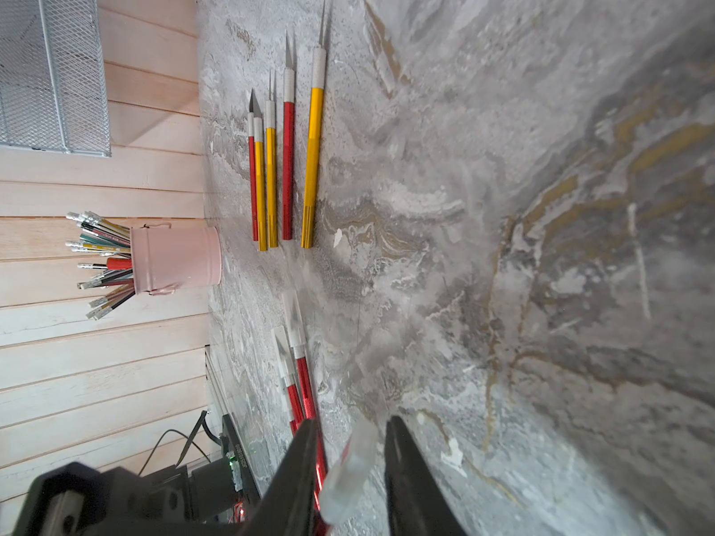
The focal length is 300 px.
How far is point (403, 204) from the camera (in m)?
0.140
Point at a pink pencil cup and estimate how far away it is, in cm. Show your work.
Pixel: (176, 259)
Opposite edges: (175, 227), (178, 288)
Apparent span = sqrt((178 - 175)^2 + (288 - 227)^2) = 61 px
Actual span ≈ 8.7 cm
Depth = focal length * actual span / apparent span = 300 * 8.7 / 61 = 42.8 cm
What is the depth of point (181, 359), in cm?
67.3
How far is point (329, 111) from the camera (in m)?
0.186
